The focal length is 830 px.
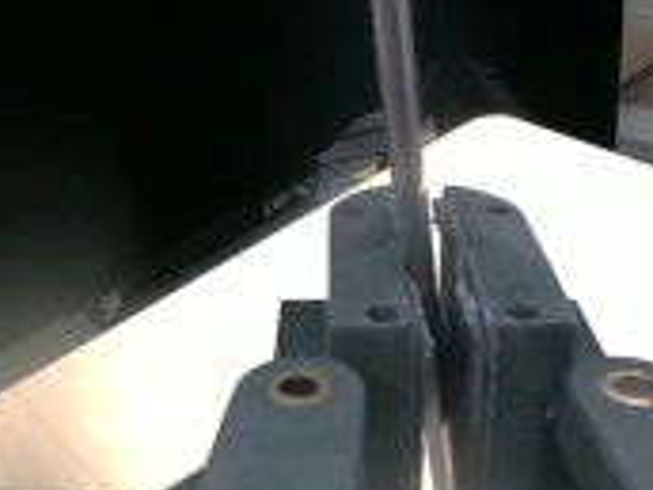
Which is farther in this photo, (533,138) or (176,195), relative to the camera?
(176,195)

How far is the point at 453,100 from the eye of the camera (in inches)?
60.51

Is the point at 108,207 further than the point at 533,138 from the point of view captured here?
Yes

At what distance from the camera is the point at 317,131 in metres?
1.536

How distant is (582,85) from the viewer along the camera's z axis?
135.5 cm

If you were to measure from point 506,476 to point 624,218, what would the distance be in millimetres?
431

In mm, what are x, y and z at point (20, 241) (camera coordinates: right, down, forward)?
(-471, -7, 1289)

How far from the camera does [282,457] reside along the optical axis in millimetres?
62

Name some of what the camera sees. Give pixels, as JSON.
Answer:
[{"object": "thin metal handle", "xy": [392, 36]}]

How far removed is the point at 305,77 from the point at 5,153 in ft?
1.737

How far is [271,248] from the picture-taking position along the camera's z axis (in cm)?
54.3

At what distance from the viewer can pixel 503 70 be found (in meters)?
1.493

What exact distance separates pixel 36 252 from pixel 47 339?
244 millimetres

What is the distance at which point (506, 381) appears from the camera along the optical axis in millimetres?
78

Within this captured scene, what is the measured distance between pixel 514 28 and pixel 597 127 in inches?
8.84

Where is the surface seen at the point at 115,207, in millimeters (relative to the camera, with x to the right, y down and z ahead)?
(-343, -64, 1360)

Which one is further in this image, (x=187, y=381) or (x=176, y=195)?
(x=176, y=195)

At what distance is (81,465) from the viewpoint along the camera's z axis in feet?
1.395
